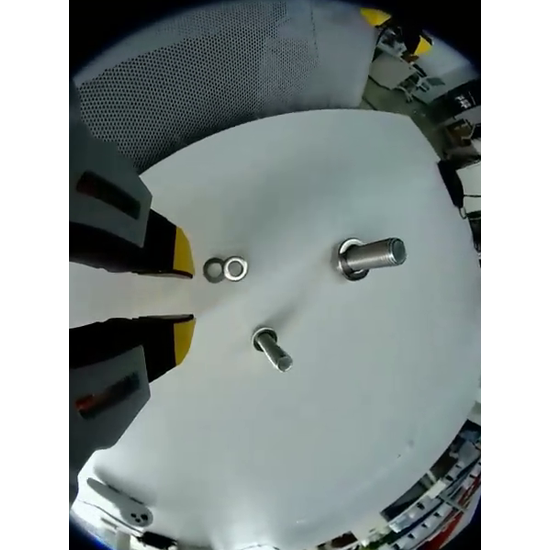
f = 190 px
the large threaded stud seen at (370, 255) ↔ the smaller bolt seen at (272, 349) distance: 93 mm
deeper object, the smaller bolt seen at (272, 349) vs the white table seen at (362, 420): The white table
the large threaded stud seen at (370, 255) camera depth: 127 mm
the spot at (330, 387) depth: 163 mm
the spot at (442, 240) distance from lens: 232 mm
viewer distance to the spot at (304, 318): 159 mm
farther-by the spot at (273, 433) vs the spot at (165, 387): 20 mm
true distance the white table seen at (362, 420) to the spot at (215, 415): 178 mm
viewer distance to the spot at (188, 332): 92 mm
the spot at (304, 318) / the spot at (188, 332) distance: 97 mm
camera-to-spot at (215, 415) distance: 134 mm
